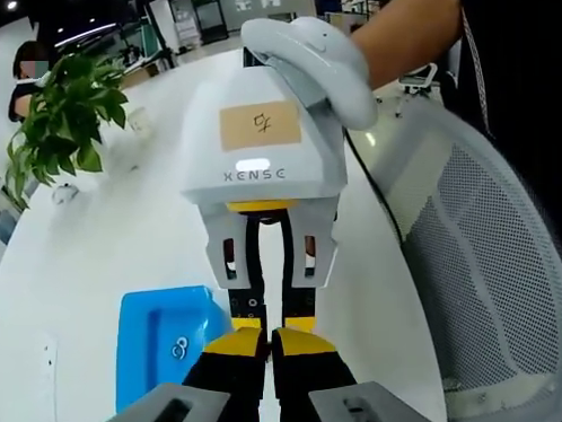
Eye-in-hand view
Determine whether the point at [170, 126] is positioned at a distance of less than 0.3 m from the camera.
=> no
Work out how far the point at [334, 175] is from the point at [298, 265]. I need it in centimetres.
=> 7.6 cm
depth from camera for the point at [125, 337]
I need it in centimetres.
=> 20.2 cm
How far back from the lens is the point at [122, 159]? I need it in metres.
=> 0.545 m
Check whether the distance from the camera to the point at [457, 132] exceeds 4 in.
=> yes
